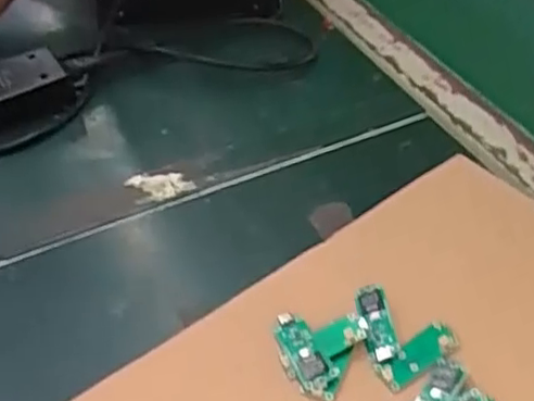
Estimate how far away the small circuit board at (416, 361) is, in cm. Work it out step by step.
Opposite edges: (383, 381), (451, 330)
Actual size ≈ 4.6 cm
Size in pixels = √((451 - 383)² + (381 - 330)²) = 85 px
Focal length ≈ 700 px
Distance from the camera = focal length × actual size / size in pixels = 700 × 4.6 / 85 = 37.9 cm
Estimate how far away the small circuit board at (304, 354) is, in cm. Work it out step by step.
Opposite edges: (281, 313), (318, 396)
Actual size ≈ 5.0 cm
Size in pixels = √((318 - 281)² + (396 - 313)²) = 91 px
Distance from the camera = focal length × actual size / size in pixels = 700 × 5.0 / 91 = 38.5 cm
